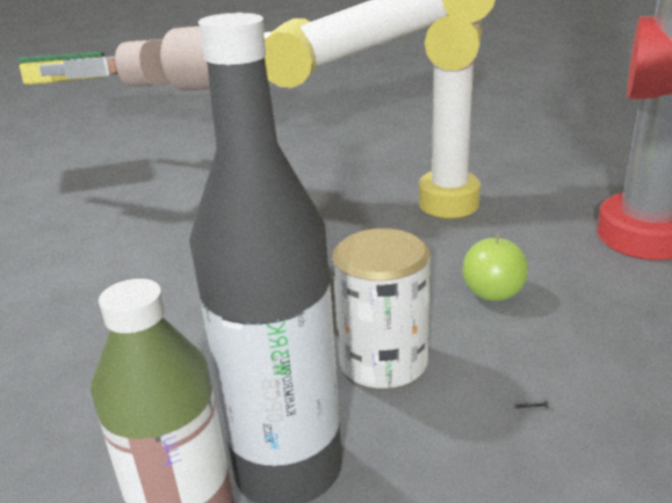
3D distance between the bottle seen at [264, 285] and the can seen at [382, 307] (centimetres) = 15.5
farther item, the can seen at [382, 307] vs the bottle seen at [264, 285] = can
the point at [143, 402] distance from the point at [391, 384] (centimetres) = 22.9
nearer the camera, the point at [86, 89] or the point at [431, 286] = point at [431, 286]
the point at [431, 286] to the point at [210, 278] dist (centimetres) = 33.8
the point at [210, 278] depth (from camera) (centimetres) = 37.3
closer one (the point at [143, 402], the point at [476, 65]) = point at [143, 402]
